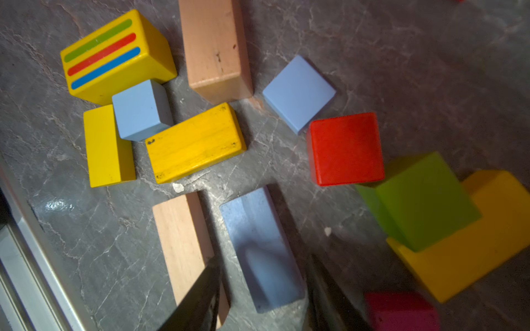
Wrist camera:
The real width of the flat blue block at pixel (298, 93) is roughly 3.0 cm.
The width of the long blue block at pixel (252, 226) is 3.0 cm.
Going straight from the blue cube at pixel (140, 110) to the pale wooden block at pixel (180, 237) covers 8.0 cm.
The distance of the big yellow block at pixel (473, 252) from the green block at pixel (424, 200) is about 4.0 cm.
